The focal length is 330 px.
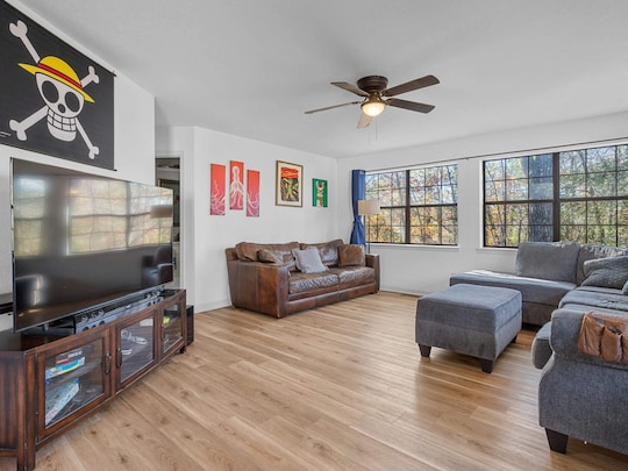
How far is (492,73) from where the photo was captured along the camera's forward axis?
9.42 ft

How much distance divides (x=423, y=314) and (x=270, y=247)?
276cm

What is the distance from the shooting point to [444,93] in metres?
3.31

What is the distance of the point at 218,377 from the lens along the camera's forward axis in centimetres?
255

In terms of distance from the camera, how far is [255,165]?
521cm

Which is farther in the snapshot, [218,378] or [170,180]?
[170,180]

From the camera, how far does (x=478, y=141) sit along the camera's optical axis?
4936mm

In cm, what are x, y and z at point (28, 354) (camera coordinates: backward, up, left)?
(-157, -55, 133)

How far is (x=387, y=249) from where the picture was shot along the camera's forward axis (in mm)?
5986

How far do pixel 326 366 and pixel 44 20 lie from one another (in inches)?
124

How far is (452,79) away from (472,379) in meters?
2.56

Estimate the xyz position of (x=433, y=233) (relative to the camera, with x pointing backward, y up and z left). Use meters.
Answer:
(-5.60, 0.04, -2.03)

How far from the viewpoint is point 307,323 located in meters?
3.94

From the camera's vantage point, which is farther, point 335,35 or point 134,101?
point 134,101

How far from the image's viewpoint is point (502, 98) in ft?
11.3

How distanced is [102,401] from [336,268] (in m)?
4.02

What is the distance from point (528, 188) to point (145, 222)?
4893 mm

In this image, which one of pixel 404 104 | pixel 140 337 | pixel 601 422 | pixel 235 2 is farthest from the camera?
pixel 404 104

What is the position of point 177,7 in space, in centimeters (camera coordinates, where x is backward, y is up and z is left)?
(-203, 141, 84)

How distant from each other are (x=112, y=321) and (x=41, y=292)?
0.47m

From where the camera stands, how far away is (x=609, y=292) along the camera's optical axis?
3.12 m

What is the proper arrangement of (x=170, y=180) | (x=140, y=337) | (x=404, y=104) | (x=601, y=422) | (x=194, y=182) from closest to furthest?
(x=601, y=422) < (x=140, y=337) < (x=404, y=104) < (x=194, y=182) < (x=170, y=180)

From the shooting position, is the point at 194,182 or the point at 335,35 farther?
the point at 194,182
